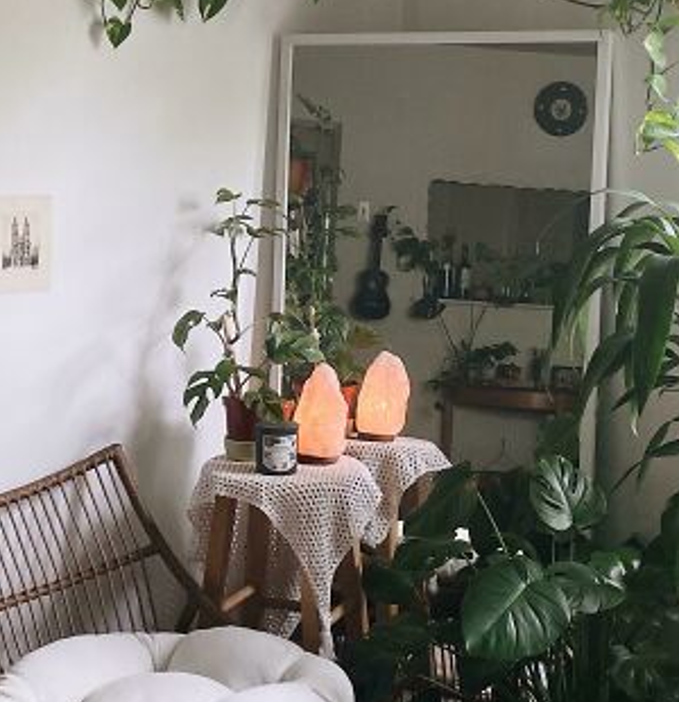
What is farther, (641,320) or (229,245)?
(229,245)

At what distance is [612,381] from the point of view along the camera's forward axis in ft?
12.0

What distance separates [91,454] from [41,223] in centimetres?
48

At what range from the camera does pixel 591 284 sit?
10.1 feet

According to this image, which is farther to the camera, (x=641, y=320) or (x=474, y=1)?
(x=474, y=1)

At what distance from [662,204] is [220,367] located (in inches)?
37.0

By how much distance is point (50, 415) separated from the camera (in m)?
3.55

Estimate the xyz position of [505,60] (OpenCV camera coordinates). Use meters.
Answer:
(0.35, -0.60, 3.73)

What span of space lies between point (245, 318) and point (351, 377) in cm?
36

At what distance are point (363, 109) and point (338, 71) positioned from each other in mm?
102

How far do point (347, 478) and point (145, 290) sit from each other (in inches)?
24.8

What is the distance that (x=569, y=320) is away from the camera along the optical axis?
10.3 ft

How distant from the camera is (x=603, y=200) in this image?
363 centimetres

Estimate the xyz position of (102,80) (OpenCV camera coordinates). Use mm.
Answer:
(-474, -539, 3579)

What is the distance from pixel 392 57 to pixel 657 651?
4.72 feet

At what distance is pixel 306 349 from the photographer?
3.51m

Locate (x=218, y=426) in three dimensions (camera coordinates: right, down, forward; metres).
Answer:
(-0.27, 0.17, 3.86)

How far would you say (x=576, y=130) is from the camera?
3650 mm

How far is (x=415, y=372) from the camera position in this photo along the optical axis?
380 centimetres

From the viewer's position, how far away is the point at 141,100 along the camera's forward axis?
3649 millimetres

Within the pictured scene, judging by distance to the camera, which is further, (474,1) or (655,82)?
(474,1)
